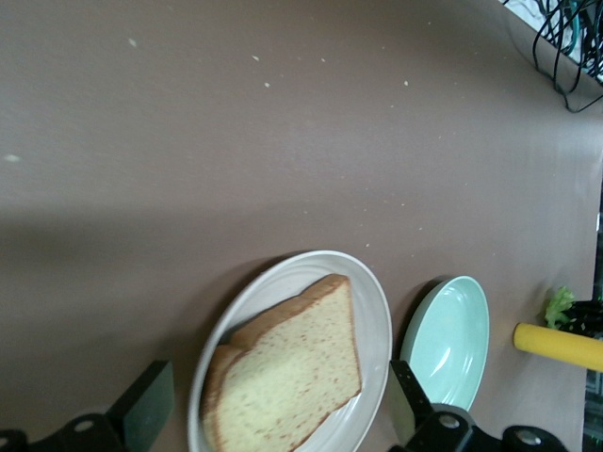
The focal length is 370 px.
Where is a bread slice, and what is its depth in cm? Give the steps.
Location: (287, 369)
Edge pixels: (205, 433), (353, 326)
Apparent size = √((353 − 205)² + (433 − 326)²) = 183 px
Physical size ≈ 14.2 cm
Distance from the camera = focal length × physical size / apparent size = 370 × 14.2 / 183 = 28.7 cm
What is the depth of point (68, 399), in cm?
19.6
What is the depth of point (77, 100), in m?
0.190
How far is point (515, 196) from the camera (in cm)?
62.9
